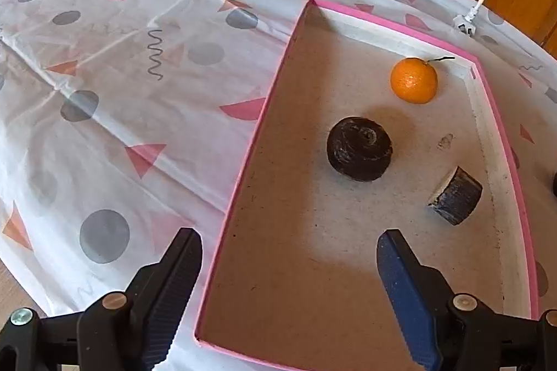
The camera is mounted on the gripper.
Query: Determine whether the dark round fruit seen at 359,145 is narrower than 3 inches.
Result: yes
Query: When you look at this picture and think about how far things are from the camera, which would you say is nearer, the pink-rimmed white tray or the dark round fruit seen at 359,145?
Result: pink-rimmed white tray
